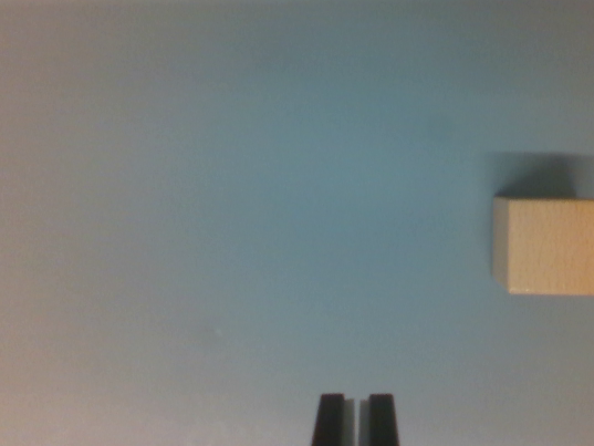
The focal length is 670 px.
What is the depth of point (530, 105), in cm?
35.6
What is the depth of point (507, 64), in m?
0.36
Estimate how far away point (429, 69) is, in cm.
35.7
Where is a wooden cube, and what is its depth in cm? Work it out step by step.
Position in the image: (549, 240)
Edge pixels: (547, 293), (549, 199)
Size in the image = √((549 − 547)² + (293 − 199)²) = 94 px
Physical size ≈ 4.3 cm
Depth = focal length × physical size ÷ size in the image = 670 × 4.3 ÷ 94 = 30.6 cm
